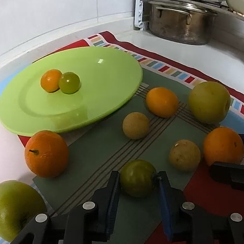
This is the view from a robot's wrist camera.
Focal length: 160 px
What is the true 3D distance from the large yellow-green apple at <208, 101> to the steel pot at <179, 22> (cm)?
30.1 cm
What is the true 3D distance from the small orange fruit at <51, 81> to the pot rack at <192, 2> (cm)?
35.4 cm
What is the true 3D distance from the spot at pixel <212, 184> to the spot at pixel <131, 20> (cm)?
47.7 cm
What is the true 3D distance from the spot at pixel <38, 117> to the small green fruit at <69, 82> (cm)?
5.9 cm
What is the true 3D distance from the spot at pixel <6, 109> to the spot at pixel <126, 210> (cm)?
19.6 cm
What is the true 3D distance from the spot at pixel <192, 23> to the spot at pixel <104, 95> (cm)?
32.0 cm
